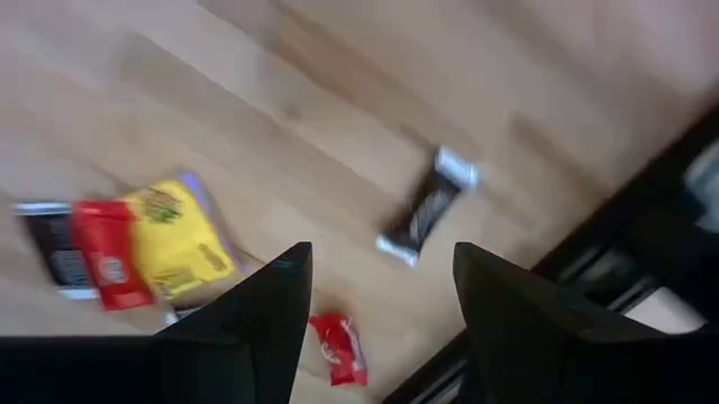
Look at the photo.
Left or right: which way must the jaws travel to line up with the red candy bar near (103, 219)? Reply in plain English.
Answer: From what I can see, left.
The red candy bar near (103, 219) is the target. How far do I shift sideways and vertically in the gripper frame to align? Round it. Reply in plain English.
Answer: The gripper should go 17 cm to the left and 4 cm down.
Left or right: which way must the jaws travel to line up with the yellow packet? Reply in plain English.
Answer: From what I can see, left.
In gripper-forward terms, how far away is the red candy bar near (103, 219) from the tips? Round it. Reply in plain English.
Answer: 11 cm more.
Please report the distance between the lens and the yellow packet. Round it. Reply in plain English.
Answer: Its depth is about 25 cm.
